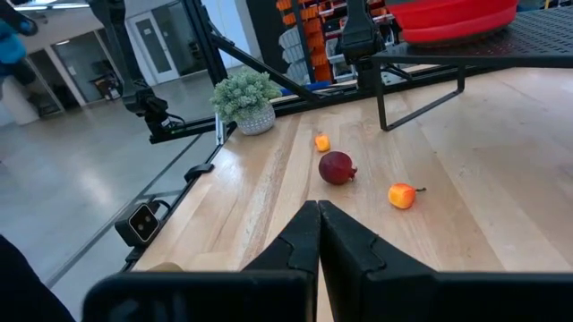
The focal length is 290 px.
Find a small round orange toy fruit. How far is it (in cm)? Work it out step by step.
Pixel: (400, 192)
Edge pixels: (403, 208), (408, 185)
Size in pixels = √((408 - 403)² + (208 - 185)²) = 24 px
Physical size ≈ 2.7 cm
Depth = focal length · physical size / size in pixels = 290 · 2.7 / 24 = 32.6 cm
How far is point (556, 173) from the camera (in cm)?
32.5
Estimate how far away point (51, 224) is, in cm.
250.6
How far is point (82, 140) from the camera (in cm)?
479.3
